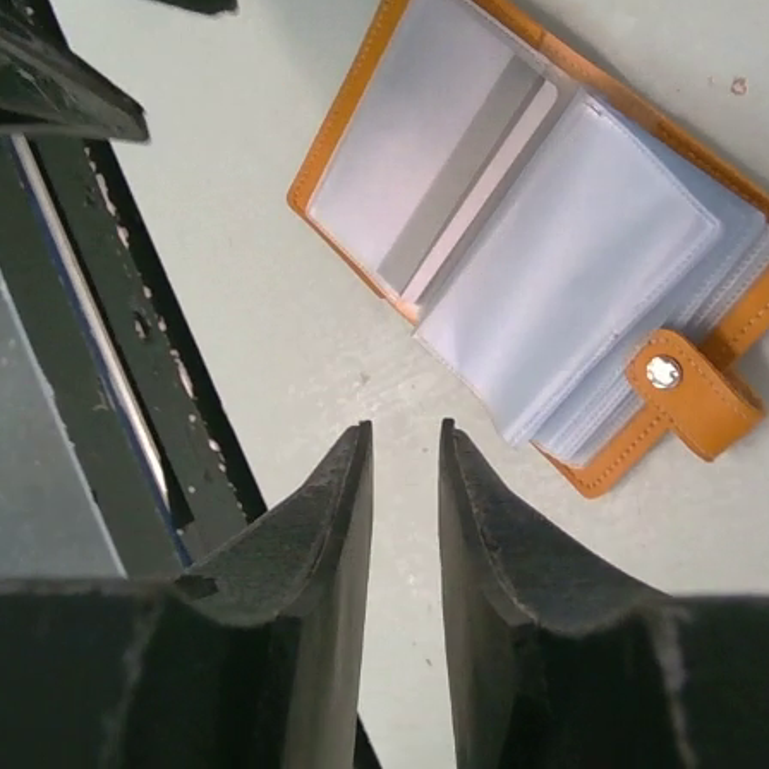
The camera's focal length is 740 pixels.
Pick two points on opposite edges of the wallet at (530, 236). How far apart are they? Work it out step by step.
True size ≈ 17.0 cm
Edge pixels: (339, 96), (761, 406)
Size in the image = √((761 − 339)² + (406 − 96)²) = 524 px
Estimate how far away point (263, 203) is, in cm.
30.1
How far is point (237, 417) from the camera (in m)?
0.338
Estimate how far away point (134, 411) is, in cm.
38.2
